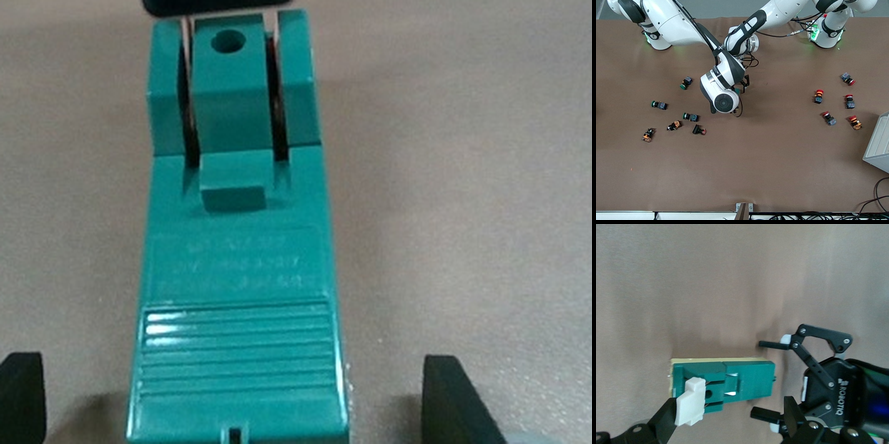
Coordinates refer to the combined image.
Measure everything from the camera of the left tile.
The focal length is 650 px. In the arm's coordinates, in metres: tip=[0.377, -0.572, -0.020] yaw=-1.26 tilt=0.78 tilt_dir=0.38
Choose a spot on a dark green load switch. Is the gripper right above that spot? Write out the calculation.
Dark green load switch: at (237, 307)
Spot straight below the gripper: (234, 392)
Error right in the picture ≈ 0.006 m
Error up in the picture ≈ 0.002 m
Picture right, in the arm's axes = (cos(yaw), sin(yaw)) = (cos(-1.26), sin(-1.26)) = (0.306, -0.952)
Picture up, in the arm's axes = (-sin(yaw), cos(yaw)) = (0.952, 0.306)
Move = error right × picture right + error up × picture up = 0.006 × (0.306, -0.952) + 0.002 × (0.952, 0.306) = (0.004, -0.005) m
New position = tip + move = (0.377, -0.572) + (0.004, -0.005) = (0.381, -0.577) m
Length of the move = √(0.004² + (-0.005)²) = 0.006 m
Lined up (within 0.02 m)? 0.006 < 0.02, so yes
